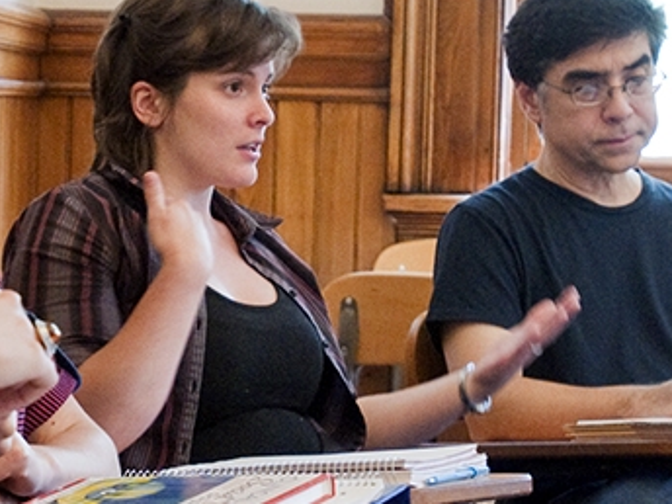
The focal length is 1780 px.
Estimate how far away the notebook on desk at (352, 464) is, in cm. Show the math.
Edge pixels: (155, 475), (483, 454)
Physical size ≈ 32.8 cm
Size in pixels = √((483 - 155)² + (475 - 454)²) = 329 px
Distance = focal length · physical size / size in pixels = 1780 · 32.8 / 329 = 177.5 cm
